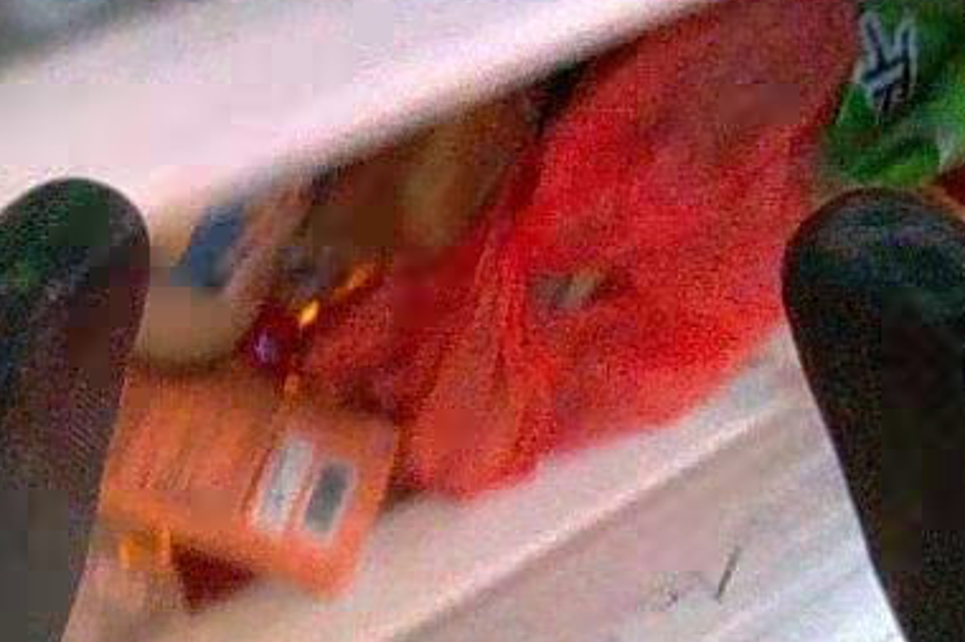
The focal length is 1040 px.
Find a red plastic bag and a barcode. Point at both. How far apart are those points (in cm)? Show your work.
Red plastic bag: pixel (610, 293), depth ≈ 29.4 cm
Barcode: pixel (328, 498), depth ≈ 29.2 cm
Offset across the image ≈ 9.8 cm
Depth offset = 29.4 - 29.2 = 0.2 cm
Distance = sqrt(offset across the image^2 + depth offset^2) = sqrt(9.8^2 + 0.2^2) = 9.8 cm
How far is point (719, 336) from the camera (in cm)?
29.2
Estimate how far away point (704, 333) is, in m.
0.29
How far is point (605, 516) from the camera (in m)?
0.33
